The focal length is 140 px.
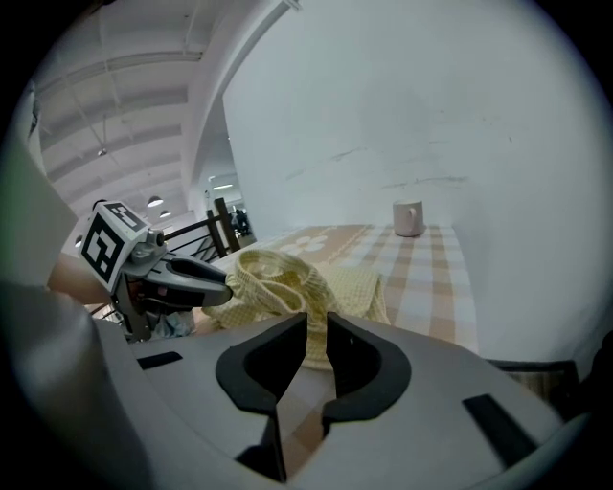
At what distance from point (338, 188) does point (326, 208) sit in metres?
0.108

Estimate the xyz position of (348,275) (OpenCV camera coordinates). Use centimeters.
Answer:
(6.7, 5.8, 24.9)

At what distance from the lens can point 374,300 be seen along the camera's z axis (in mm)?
179

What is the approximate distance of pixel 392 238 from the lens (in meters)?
0.348

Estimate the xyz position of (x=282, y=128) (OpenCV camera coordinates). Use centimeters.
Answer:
(-14.0, -55.9, 59.2)

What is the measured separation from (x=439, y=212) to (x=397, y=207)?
16.1 cm

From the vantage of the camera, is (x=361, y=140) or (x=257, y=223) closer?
(x=361, y=140)

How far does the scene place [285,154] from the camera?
25.36 inches

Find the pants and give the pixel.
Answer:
(279, 278)

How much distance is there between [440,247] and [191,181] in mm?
4461

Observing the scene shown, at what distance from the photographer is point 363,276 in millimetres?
233

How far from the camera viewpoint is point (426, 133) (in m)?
0.273

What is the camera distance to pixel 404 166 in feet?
1.162

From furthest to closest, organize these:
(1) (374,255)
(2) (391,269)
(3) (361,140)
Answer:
(3) (361,140) > (1) (374,255) > (2) (391,269)

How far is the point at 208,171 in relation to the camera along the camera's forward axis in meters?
3.264

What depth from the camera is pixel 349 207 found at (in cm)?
53.8

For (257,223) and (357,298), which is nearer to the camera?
(357,298)

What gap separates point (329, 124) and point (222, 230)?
2.156 meters
